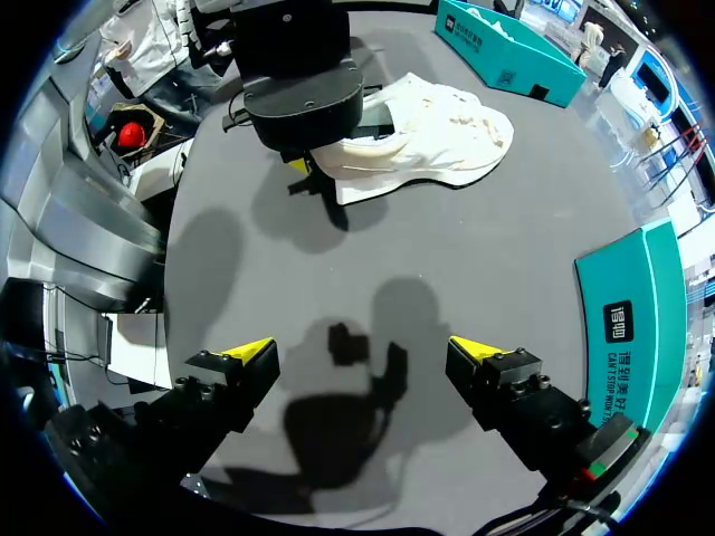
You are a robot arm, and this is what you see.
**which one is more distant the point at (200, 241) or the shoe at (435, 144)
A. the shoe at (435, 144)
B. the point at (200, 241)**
B

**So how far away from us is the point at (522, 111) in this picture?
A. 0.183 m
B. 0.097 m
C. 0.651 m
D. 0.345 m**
D

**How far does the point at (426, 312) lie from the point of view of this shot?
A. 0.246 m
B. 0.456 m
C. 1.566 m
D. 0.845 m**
A

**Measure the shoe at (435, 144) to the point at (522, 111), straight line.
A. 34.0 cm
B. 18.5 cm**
A

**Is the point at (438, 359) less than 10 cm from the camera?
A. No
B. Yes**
A

